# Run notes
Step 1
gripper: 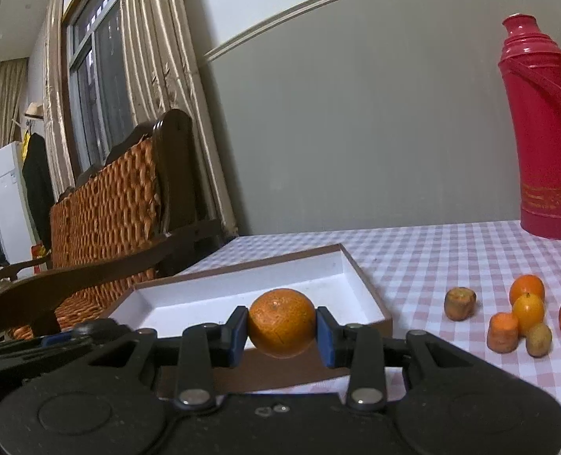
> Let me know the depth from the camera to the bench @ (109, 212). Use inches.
34.9
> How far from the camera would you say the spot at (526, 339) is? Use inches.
6.6
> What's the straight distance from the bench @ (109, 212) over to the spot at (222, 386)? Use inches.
34.8
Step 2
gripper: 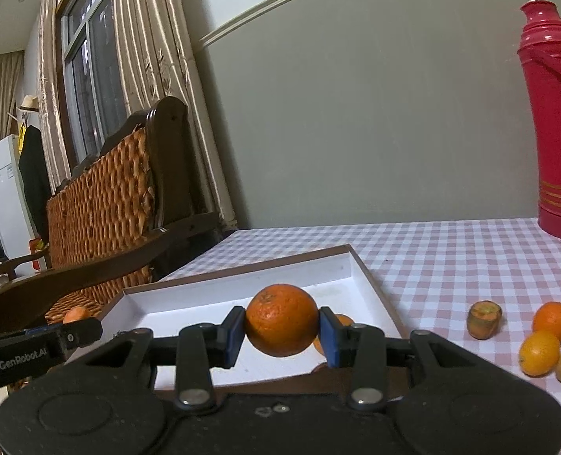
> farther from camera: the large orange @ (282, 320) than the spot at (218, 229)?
nope
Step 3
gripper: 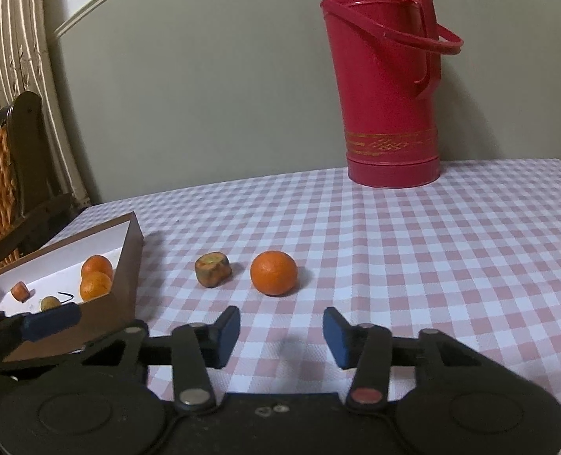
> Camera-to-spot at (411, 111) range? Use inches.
13.4
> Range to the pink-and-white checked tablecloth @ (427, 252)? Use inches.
9.7
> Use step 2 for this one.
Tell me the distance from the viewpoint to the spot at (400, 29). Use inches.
16.9
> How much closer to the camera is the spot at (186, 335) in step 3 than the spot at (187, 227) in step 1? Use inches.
24.2
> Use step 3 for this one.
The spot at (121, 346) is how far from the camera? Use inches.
3.0
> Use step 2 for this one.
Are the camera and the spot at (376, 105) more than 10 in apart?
yep
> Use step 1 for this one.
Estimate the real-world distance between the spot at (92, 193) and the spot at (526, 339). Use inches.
51.8
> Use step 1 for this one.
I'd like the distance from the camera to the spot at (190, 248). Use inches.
28.7
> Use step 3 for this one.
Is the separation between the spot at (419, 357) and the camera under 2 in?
nope
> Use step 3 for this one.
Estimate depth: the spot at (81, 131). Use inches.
25.2
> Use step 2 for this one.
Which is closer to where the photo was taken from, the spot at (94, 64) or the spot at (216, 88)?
spot at (216, 88)
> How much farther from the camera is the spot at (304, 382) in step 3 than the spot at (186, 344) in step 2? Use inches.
3.1
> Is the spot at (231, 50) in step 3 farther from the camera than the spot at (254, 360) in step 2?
yep
